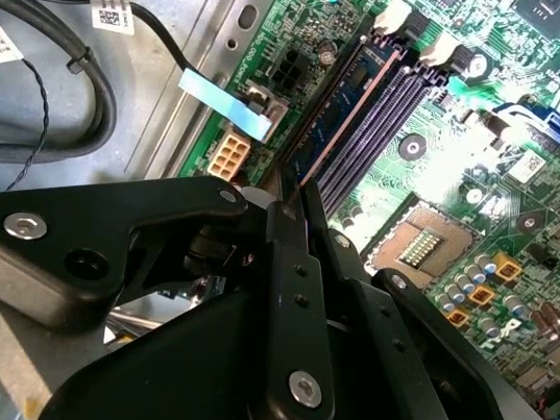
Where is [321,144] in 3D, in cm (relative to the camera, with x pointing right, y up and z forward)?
(1.5, 2.3, 14.5)

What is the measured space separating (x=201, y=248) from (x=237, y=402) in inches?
1.90

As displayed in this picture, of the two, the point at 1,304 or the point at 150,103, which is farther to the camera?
the point at 150,103

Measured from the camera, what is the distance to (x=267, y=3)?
15.4 cm

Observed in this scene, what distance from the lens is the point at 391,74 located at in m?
0.157

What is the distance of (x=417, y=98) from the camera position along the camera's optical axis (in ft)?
0.526

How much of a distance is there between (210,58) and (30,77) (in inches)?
2.97

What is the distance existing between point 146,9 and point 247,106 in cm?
5.1

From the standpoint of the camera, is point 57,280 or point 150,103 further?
point 150,103

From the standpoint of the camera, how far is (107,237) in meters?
0.075

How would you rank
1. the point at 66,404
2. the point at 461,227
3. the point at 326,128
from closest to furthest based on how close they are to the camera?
the point at 66,404, the point at 326,128, the point at 461,227

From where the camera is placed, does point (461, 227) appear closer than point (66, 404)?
No

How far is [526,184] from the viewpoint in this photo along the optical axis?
190 millimetres

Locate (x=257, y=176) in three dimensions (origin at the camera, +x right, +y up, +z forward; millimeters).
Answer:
(-10, 14, 178)

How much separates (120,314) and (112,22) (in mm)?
153

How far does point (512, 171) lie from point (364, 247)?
75 millimetres

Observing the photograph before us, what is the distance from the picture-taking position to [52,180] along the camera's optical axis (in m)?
0.191

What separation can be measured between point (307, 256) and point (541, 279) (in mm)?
180

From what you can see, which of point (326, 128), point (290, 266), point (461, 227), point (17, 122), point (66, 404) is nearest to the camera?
point (66, 404)

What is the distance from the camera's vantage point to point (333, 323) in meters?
0.093

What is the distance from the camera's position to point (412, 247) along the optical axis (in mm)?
203

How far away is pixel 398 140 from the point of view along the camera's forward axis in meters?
0.175

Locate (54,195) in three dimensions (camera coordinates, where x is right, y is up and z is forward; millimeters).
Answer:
(-43, 3, 77)
